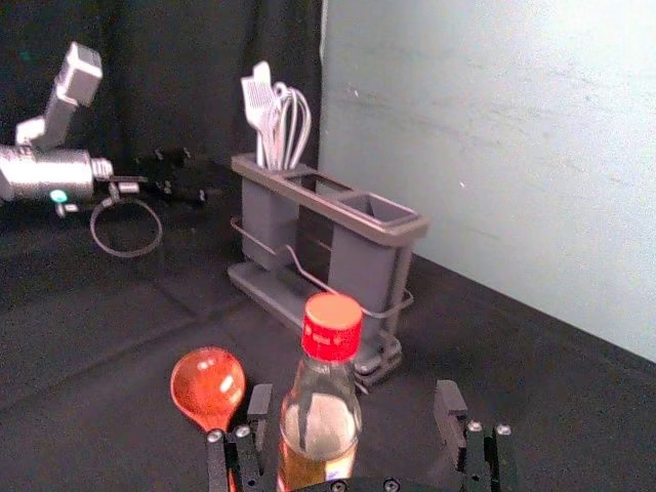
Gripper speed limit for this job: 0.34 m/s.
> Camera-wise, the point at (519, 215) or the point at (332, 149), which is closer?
The point at (519, 215), by the look of it.
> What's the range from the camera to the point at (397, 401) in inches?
Approximately 15.2 inches.
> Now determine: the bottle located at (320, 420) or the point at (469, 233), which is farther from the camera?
The point at (469, 233) is deeper.
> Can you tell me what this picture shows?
A robot gripper is near a clear bottle with a red cap on a black cloth, with a reddish spoon, a grey utensil holder and another robot arm nearby.
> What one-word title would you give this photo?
Kitchenware
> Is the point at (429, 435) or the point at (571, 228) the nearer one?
Closer: the point at (429, 435)
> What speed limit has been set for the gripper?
0.34 m/s
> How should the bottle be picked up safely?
Grip its sides gently, keeping it upright.
